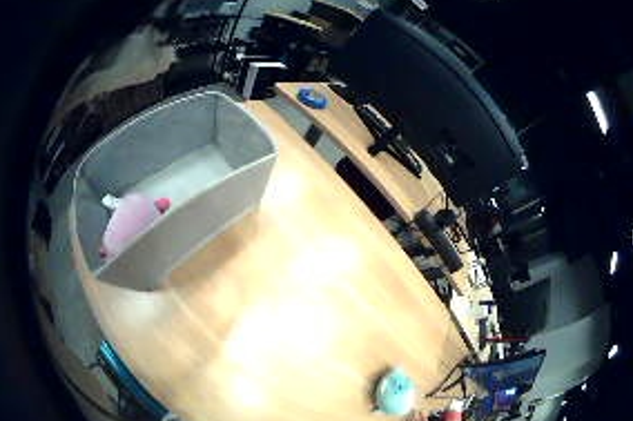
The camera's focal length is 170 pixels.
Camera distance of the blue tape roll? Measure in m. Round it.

The range from the camera to the blue tape roll is 0.51 metres.

